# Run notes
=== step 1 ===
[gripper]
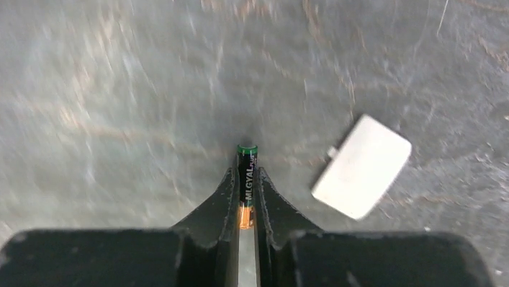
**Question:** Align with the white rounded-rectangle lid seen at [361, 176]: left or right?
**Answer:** right

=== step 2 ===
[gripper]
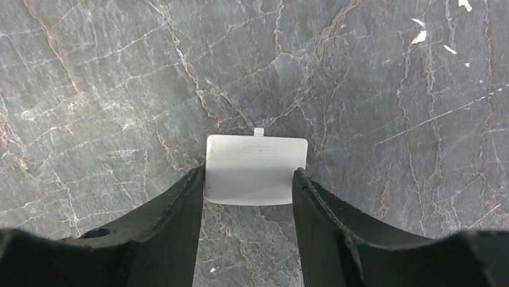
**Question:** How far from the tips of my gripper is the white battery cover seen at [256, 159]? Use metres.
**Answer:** 0.008

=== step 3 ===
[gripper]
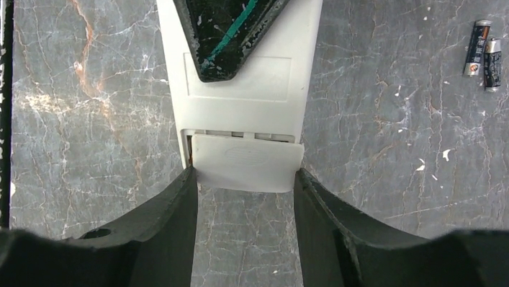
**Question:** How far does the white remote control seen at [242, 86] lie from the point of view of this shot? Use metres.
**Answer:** 0.117

